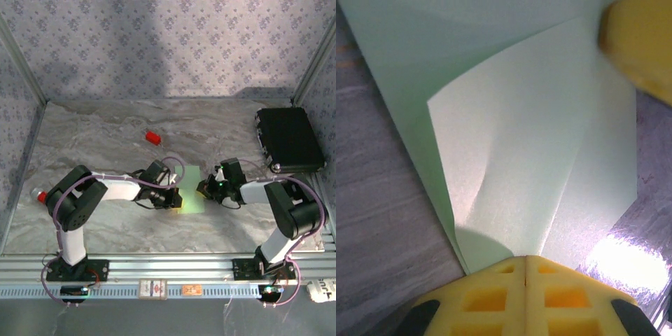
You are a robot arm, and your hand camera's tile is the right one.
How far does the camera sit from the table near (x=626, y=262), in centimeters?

Looks like 15.9cm.

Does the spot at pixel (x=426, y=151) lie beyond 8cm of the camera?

no

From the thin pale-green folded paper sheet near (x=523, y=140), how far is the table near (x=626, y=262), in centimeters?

About 12.3cm, straight-line.

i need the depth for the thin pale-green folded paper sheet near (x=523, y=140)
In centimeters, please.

Looks like 8.0cm.

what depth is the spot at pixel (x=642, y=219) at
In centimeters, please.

Close to 15.9cm.

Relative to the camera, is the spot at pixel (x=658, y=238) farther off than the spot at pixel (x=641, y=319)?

yes

